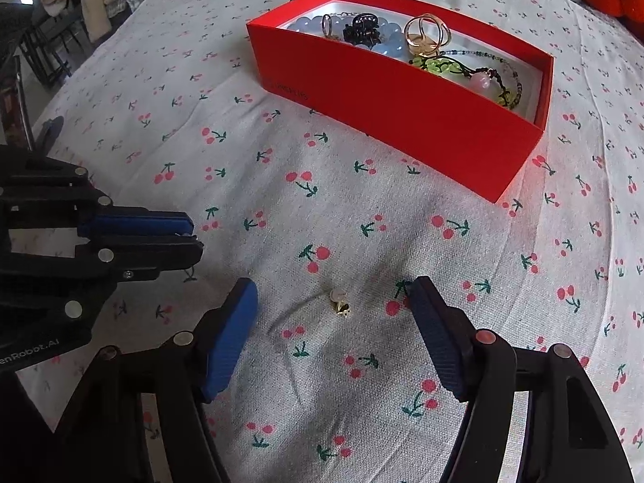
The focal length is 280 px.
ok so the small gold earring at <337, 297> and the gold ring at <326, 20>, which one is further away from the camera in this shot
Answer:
the gold ring
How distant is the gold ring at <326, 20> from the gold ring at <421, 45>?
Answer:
7.0 cm
